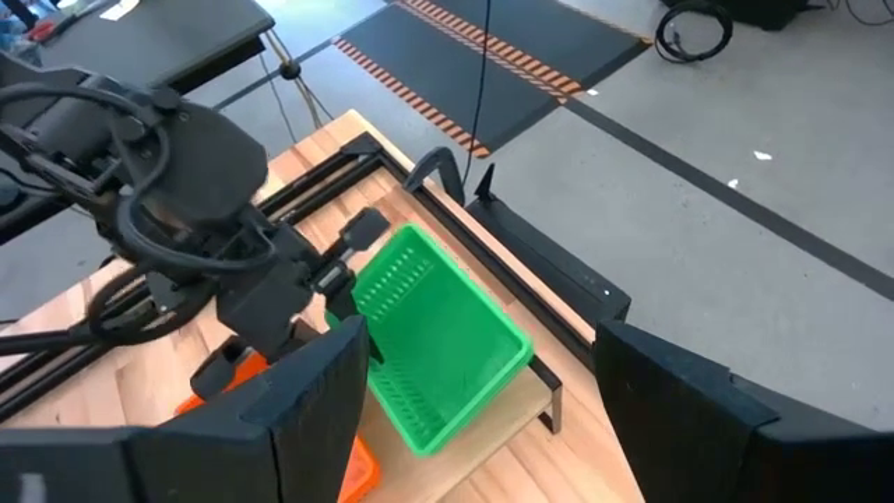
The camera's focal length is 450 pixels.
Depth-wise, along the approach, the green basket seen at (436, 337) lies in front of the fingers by 11.0 inches.
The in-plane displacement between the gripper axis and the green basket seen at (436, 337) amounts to 0.7 inches to the left and 6.7 inches down.
